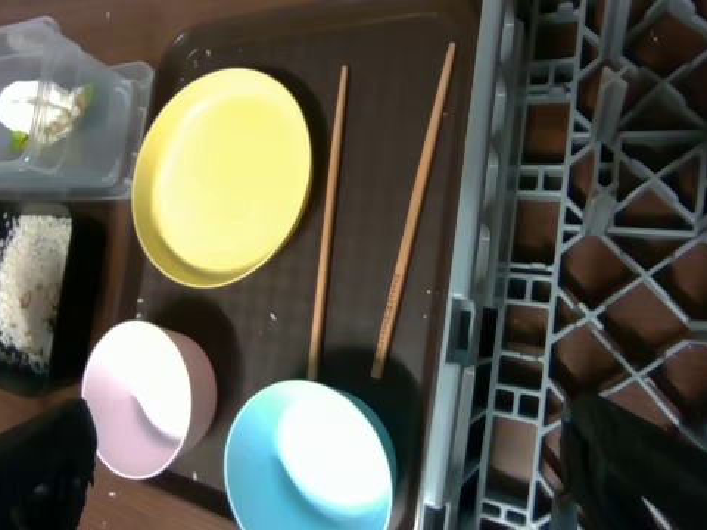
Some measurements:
Camera distance of the spot at [525, 224]? Report lengths in cm.
Approx. 30.2 centimetres

Find the depth of the spot at [570, 234]. Report lengths in cm.
Approx. 29.1 centimetres

Tell me how far into the scene the spot at [588, 62] sits, measured from the camera. Report lengths in cm.
Approx. 29.6 centimetres

Going by depth from the camera, is the spot at [251, 423] the nearer one relative to the spot at [27, 39]? (yes/no)
Yes

What distance is the spot at [594, 345] from the camera at? Report lengths in cm.
Approx. 28.4 centimetres

